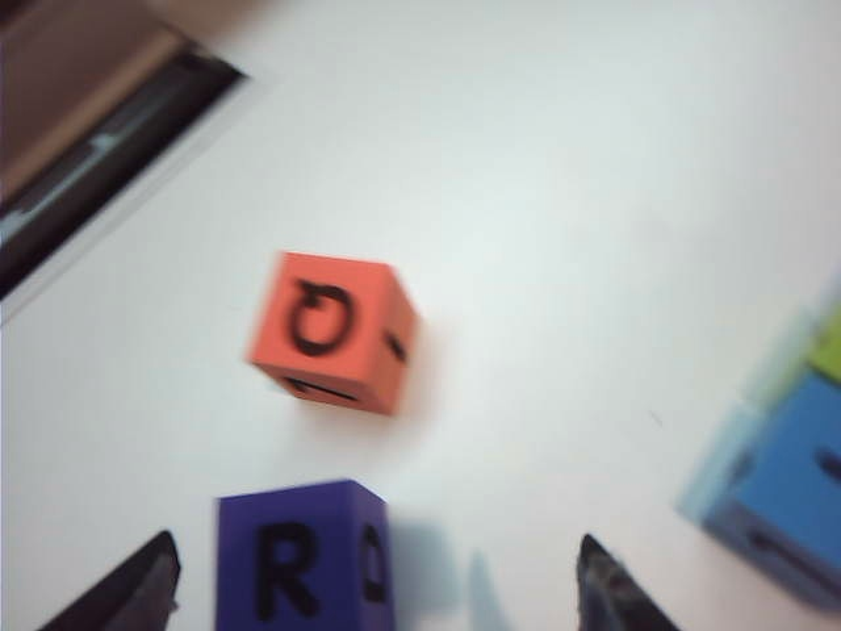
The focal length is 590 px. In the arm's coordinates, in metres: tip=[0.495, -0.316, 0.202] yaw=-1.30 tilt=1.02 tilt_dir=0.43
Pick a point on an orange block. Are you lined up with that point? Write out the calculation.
Orange block: at (337, 333)
Going straight down, the gripper lands at: (503, 610)
Gap right in the image ≈ -0.054 m
Gap up in the image ≈ 0.094 m
Image right, in the arm's axes = (cos(yaw), sin(yaw)) = (cos(-1.30), sin(-1.30)) = (0.267, -0.964)
Image up, in the arm's axes = (-sin(yaw), cos(yaw)) = (0.964, 0.267)
Move = gap right * image right + gap up * image up = -0.054 * (0.267, -0.964) + 0.094 * (0.964, 0.267) = (0.076, 0.077) m
Target = tip + move = (0.495, -0.316) + (0.076, 0.077) = (0.571, -0.239) m
Distance to move = sqrt(0.076^2 + 0.077^2) = 0.108 m
Lined up (within 0.02 m)? 0.108 >= 0.02, so no
